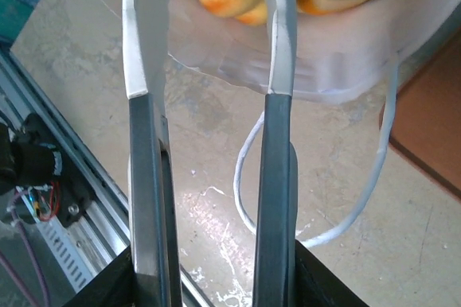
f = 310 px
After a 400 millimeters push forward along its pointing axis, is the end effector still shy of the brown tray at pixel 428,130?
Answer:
no
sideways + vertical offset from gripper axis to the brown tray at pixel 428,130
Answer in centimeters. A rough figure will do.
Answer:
right by 19 centimeters and down by 4 centimeters
